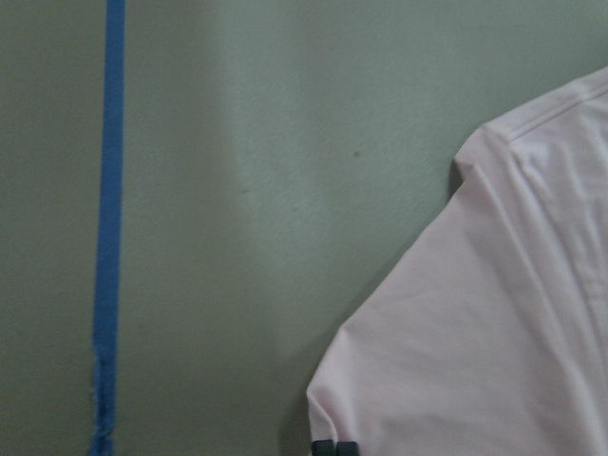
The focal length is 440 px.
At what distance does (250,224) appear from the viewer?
0.21 meters

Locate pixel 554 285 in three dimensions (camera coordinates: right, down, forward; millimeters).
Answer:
(122, 27, 215)

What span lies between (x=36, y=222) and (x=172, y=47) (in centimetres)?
11.6

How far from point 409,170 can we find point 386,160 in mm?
13

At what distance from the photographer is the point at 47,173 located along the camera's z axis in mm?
206

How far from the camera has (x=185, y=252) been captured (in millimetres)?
200

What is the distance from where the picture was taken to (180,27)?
0.25 metres

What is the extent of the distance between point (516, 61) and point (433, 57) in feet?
0.17

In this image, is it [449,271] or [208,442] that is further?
[449,271]

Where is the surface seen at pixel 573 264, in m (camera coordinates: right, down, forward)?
(0.135, 0.017, 0.221)

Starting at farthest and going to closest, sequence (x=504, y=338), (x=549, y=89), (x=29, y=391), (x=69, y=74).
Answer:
(x=549, y=89), (x=69, y=74), (x=504, y=338), (x=29, y=391)

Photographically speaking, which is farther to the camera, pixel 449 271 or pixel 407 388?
pixel 449 271

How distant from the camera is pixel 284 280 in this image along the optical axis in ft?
0.66

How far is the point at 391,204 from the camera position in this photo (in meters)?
0.22

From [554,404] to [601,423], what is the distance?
0.02 m

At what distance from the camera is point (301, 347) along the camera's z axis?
190mm

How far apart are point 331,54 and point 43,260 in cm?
18.2

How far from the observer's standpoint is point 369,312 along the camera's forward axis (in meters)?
0.20

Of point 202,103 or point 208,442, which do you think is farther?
point 202,103

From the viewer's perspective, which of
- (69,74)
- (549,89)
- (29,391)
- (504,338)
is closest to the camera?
(29,391)

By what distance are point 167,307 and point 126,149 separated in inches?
3.21

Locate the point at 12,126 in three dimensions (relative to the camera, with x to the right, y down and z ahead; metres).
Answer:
(-0.141, -0.050, 0.212)

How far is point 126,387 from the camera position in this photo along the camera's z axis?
177mm
